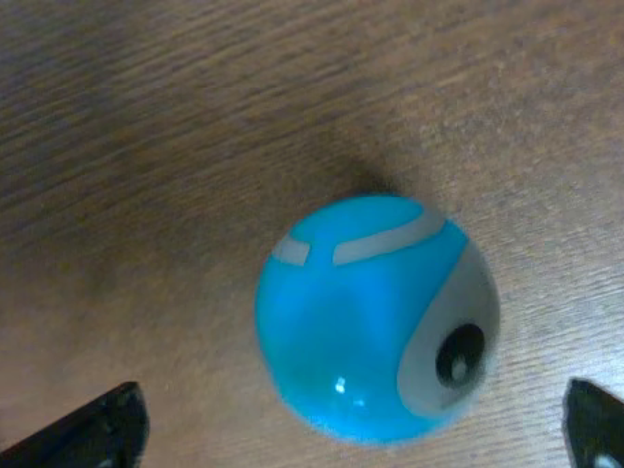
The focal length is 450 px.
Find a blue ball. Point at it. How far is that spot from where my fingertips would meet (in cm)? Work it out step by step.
Where the fingertips would meet: at (342, 407), depth ≈ 9.5 cm
Blue ball: at (379, 307), depth ≈ 8.4 cm
Ahead = object depth - fingertip depth = 8.4 - 9.5 = -1.1 cm
Right of the fingertips ≈ 0.7 cm
Down from the fingertips ≈ -2.3 cm
Straight-line distance = sqrt(ahead^2 + right^2 + down^2) = sqrt((-1.1)^2 + 0.7^2 + (-2.3)^2) = 2.6 cm
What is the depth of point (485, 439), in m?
0.142
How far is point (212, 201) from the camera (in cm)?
14.6
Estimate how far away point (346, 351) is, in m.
0.084
